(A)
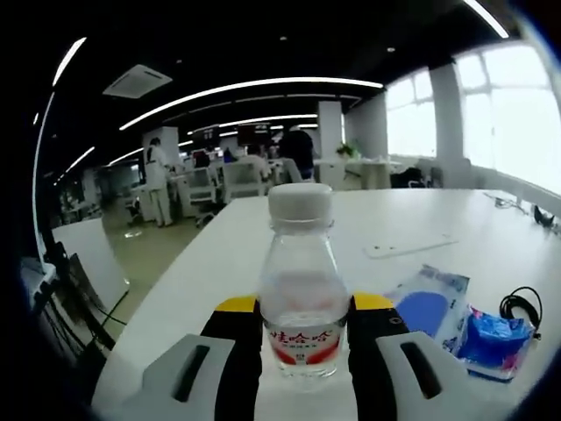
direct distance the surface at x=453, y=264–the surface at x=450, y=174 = 9 feet.
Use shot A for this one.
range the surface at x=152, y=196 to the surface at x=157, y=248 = 4 feet.
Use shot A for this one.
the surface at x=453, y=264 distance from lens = 1 foot.
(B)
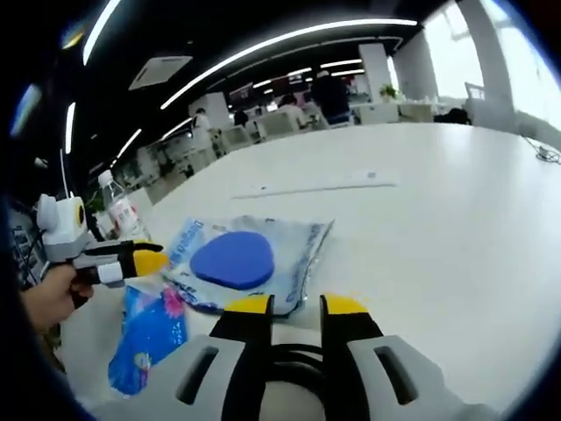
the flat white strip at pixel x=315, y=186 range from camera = 1 foot.
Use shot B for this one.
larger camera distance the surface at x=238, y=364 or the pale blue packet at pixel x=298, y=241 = The pale blue packet at pixel x=298, y=241.
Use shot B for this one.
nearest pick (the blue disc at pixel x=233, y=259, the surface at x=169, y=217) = The blue disc at pixel x=233, y=259.
